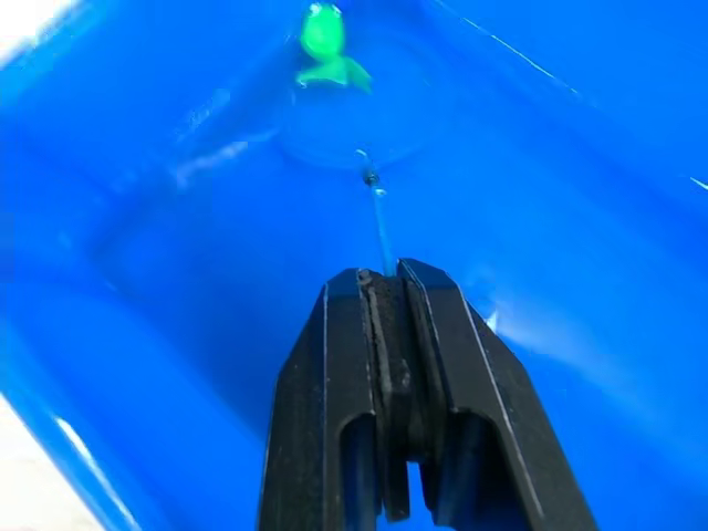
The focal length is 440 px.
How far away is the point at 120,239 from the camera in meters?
0.152

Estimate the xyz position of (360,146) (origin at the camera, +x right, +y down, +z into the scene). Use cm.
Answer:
(0.2, -4.1, 15.6)

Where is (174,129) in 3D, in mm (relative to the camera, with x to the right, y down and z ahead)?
(-65, -48, 156)

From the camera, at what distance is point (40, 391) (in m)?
0.088

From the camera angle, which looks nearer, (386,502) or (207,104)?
(386,502)

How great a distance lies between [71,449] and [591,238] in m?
0.157

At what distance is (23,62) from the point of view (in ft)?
0.367

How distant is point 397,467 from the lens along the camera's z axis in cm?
6.3

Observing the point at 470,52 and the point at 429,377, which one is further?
the point at 470,52

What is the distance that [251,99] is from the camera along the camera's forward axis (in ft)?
0.535

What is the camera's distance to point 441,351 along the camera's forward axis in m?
0.062

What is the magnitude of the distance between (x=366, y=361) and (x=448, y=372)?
0.011m

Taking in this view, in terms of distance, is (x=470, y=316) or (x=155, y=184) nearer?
(x=470, y=316)

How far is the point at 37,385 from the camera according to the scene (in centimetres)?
8.9

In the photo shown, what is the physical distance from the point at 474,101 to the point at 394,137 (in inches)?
1.33

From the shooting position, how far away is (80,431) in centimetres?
8.7

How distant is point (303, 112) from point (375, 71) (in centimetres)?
3.2

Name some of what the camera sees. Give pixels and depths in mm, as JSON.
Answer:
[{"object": "green toy fish", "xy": [324, 44], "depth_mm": 160}]
